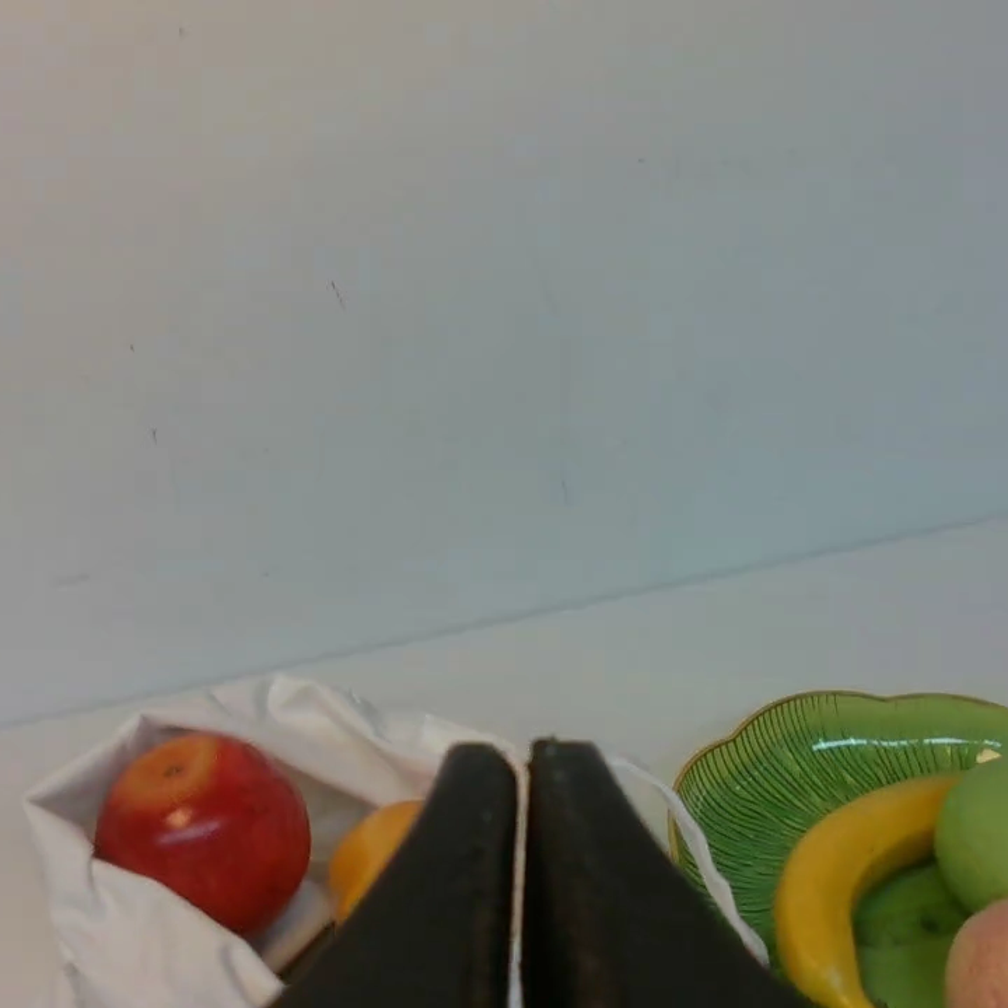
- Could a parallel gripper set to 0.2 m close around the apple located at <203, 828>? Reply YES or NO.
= YES
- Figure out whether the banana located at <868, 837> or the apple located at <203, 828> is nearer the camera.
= apple
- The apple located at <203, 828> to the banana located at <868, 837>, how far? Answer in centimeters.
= 29.9
